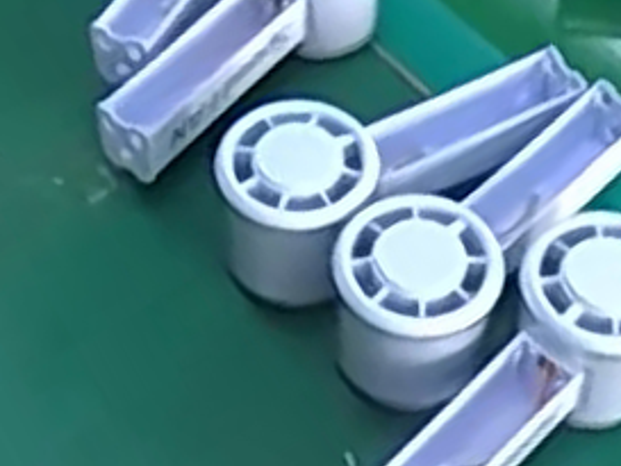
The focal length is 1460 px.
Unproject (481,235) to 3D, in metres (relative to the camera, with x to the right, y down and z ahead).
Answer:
(0.060, 0.001, 0.510)

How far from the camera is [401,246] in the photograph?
1.660 feet

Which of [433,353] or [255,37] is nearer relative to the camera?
[433,353]

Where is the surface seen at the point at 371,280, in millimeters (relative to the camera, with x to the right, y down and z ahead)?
(21, 16, 501)

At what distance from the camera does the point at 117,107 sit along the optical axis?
57.0 centimetres

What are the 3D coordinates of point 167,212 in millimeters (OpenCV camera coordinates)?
(-58, -9, 601)

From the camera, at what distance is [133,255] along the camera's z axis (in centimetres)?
59.7

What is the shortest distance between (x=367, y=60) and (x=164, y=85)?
107 mm

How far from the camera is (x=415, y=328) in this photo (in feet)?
1.603

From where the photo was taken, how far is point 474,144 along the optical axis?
562mm

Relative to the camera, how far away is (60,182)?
597 mm

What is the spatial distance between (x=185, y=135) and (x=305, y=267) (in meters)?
0.090

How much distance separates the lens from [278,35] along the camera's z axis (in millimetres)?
608

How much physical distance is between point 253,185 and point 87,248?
0.102 metres

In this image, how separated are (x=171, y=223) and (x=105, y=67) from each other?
0.071 meters

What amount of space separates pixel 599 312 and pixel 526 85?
134mm

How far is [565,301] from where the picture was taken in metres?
0.492

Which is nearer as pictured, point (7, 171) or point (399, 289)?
point (399, 289)

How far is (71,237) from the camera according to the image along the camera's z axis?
1.952 feet

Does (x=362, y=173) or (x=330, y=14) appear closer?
(x=362, y=173)

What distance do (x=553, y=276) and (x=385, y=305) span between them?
0.193ft
